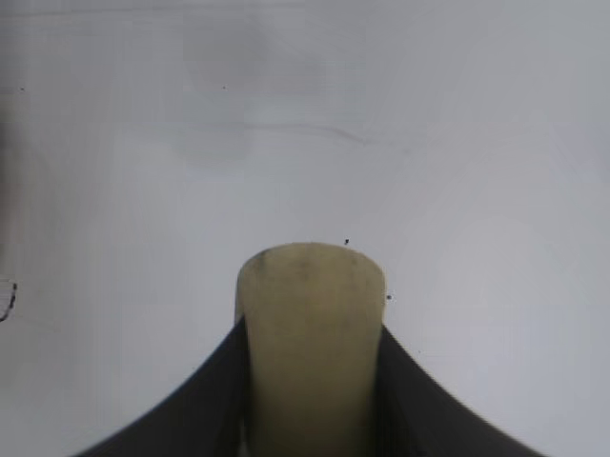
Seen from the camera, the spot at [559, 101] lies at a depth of 28.8 cm.
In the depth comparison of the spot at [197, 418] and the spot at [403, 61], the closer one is the spot at [197, 418].
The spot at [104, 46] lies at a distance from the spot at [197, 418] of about 28.1 cm.
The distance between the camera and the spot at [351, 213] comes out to 30.2 cm.
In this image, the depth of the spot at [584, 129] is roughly 28.9 cm.
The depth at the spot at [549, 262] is 30.1 cm.
